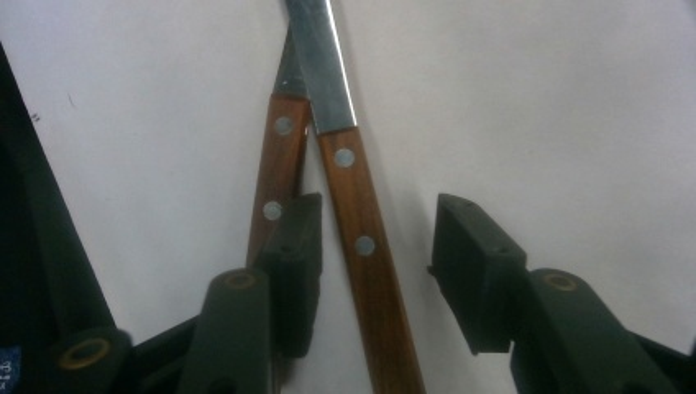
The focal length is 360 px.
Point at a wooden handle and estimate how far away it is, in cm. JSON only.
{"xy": [388, 342], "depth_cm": 11.1}
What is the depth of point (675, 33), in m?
0.118
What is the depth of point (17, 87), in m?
0.128
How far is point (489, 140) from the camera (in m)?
0.120
